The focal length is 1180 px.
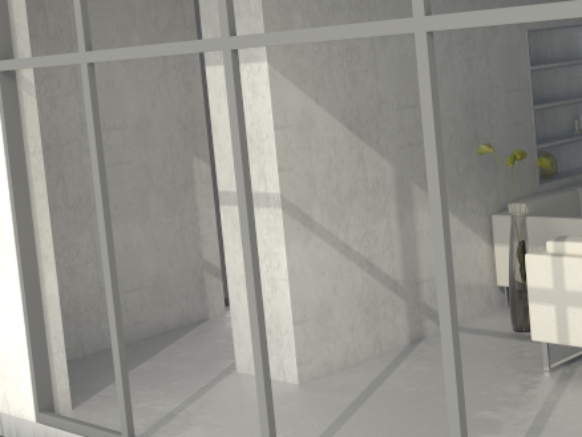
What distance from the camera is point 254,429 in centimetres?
543

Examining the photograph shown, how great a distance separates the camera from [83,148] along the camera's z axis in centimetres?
705

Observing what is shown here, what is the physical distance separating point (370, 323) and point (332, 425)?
3.71 feet

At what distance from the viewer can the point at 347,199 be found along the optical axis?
6254mm

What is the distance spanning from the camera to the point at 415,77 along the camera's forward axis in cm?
659

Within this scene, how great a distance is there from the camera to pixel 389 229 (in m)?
6.49

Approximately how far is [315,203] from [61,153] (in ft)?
5.66

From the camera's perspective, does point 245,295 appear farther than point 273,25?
Yes

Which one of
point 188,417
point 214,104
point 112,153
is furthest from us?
point 112,153

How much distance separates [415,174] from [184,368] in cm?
167

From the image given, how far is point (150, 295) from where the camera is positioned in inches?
293

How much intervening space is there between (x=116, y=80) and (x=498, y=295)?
2.67m

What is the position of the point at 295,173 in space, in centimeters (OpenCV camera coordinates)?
(2, -23, 599)

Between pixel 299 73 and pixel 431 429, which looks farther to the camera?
pixel 299 73

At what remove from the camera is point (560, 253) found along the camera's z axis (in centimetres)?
569

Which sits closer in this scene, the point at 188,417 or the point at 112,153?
the point at 188,417

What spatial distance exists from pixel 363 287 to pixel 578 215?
176 cm

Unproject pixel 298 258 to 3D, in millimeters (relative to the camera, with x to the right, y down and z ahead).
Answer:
(39, 201, 6028)

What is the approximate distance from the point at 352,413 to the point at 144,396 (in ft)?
4.01

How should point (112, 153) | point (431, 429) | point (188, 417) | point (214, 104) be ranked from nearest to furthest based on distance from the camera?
point (431, 429), point (188, 417), point (214, 104), point (112, 153)

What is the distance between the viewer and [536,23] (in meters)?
7.36

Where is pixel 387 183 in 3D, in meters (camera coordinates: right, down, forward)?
(0.53, -0.19, 6.46)

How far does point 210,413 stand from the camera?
5.74 m
